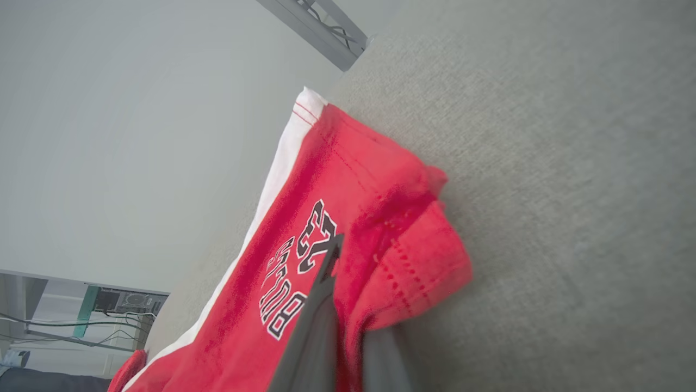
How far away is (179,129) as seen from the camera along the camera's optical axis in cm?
51.7

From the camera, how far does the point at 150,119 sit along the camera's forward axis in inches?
19.31

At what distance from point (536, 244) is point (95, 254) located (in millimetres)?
1006

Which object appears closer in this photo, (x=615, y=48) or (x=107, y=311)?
(x=615, y=48)

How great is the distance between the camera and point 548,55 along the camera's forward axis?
0.081 m

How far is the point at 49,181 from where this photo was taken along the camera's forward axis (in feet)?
1.748

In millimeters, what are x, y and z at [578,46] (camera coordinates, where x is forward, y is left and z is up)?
(75, -68, 50)

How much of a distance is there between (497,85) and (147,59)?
1.760 feet

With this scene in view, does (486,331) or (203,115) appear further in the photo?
(203,115)

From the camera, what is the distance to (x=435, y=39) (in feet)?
0.412

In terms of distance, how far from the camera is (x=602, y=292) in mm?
57

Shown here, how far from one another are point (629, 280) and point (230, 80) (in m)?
0.557

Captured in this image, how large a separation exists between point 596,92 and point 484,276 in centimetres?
5.7

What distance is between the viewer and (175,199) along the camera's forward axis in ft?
2.123

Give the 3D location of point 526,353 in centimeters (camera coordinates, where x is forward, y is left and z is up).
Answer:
(6.4, -4.3, -3.3)

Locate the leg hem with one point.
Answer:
(423, 261)

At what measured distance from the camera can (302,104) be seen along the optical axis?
0.173 m

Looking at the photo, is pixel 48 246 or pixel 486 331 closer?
pixel 486 331
